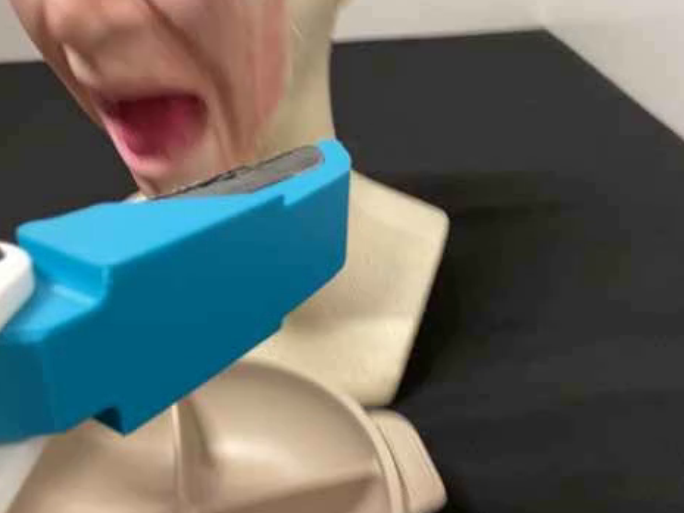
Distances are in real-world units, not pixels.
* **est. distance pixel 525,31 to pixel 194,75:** 0.90 meters
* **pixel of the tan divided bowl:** 386,491
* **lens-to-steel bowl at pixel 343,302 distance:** not in view
